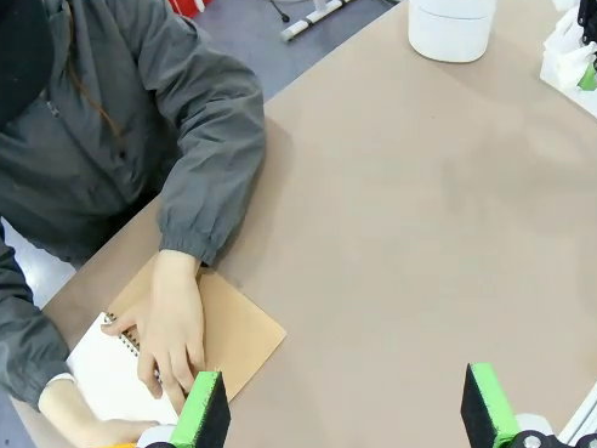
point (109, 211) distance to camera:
64.5 centimeters
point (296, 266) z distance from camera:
53.0 centimeters
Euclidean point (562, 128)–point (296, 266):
43.5 centimeters
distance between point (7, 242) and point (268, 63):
144.5 centimeters
